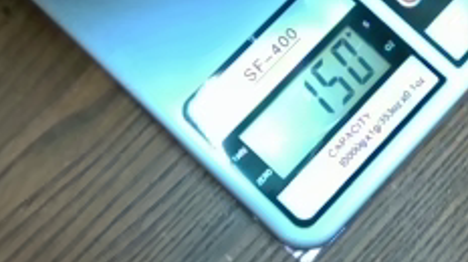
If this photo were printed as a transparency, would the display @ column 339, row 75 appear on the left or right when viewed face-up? Right
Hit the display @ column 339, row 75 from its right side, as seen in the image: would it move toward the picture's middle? Yes
